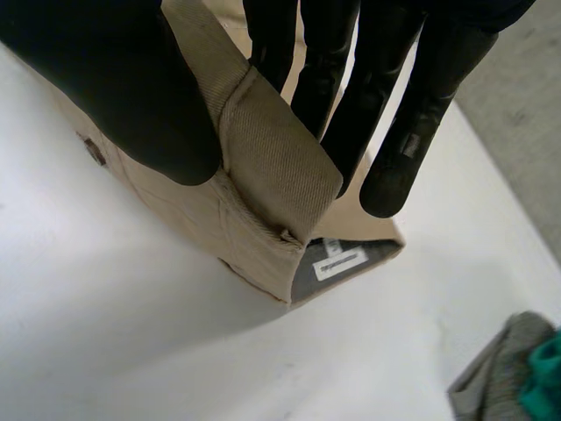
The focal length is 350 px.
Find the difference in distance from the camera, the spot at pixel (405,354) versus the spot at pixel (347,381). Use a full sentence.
Depth-wise, the spot at pixel (405,354) exceeds the spot at pixel (347,381) by 4.7cm.
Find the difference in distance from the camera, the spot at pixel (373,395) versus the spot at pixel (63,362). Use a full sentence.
Depth-wise, the spot at pixel (373,395) exceeds the spot at pixel (63,362) by 9.9cm.
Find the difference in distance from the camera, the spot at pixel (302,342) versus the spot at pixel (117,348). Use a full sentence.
Depth-wise, the spot at pixel (302,342) exceeds the spot at pixel (117,348) by 6.8cm.
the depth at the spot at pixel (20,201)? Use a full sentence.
The camera is separated from the spot at pixel (20,201) by 23.1cm.
